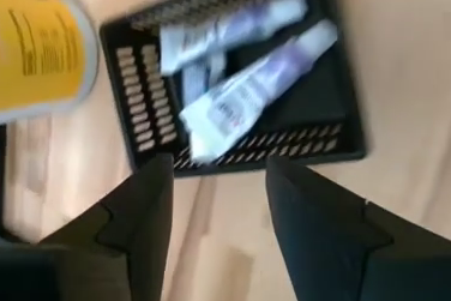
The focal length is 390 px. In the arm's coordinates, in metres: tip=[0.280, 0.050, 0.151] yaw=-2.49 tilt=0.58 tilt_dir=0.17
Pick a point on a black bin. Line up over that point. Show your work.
Black bin: at (144, 91)
Spot straight below the gripper: (330, 116)
Offset right in the image ≈ -0.125 m
Offset up in the image ≈ 0.014 m
Image right, in the arm's axes = (cos(yaw), sin(yaw)) = (cos(-2.49), sin(-2.49)) = (-0.795, -0.606)
Image up, in the arm's axes = (-sin(yaw), cos(yaw)) = (0.606, -0.795)
Move = offset right × image right + offset up × image up = -0.125 × (-0.795, -0.606) + 0.014 × (0.606, -0.795) = (0.108, 0.065) m
Goal = tip + move = (0.280, 0.050) + (0.108, 0.065) = (0.388, 0.115) m
Distance to move = √(0.108² + 0.065²) = 0.126 m
Lined up before the move (within 0.02 m)? 0.126 ≥ 0.02, so no
